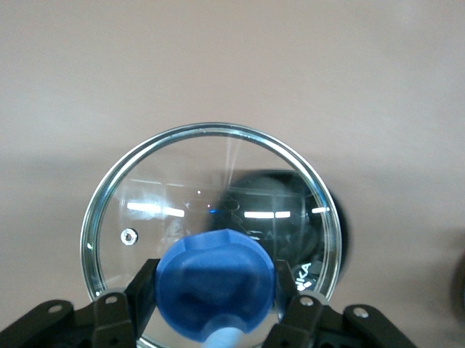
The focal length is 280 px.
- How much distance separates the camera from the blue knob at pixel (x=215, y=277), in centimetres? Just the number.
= 13.7
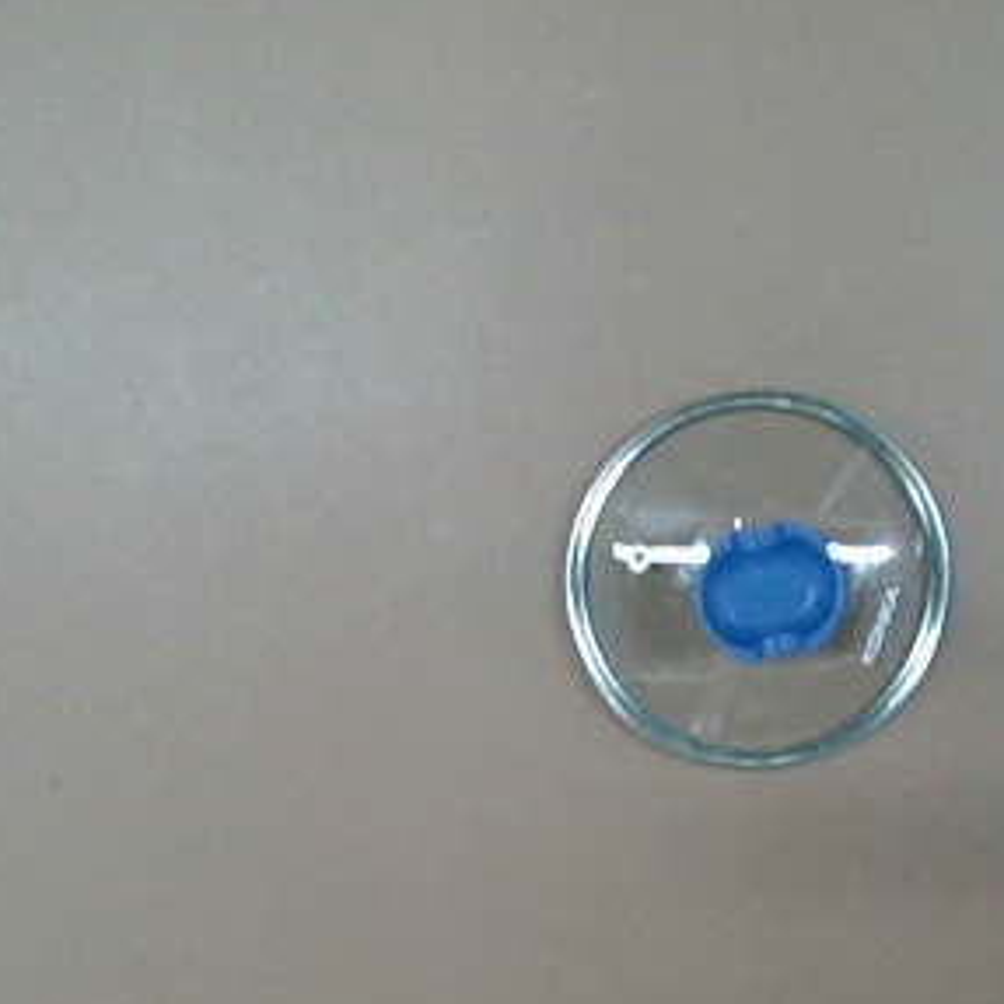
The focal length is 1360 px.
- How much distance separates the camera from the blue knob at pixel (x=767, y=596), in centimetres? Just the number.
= 56.8
